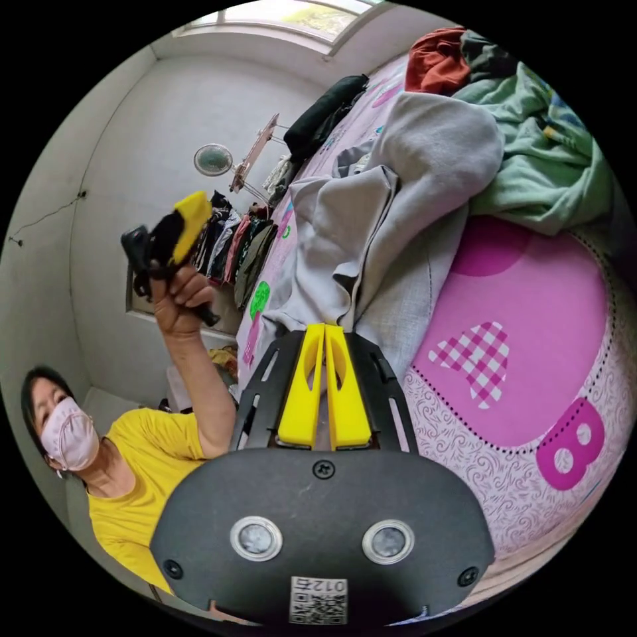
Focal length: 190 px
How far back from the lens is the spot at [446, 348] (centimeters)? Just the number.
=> 9
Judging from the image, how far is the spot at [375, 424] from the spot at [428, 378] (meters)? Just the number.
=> 0.05
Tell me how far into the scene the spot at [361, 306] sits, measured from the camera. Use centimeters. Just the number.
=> 13
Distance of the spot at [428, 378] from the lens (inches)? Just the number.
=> 4
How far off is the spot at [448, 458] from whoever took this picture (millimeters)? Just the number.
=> 65
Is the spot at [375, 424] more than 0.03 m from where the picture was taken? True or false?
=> True.
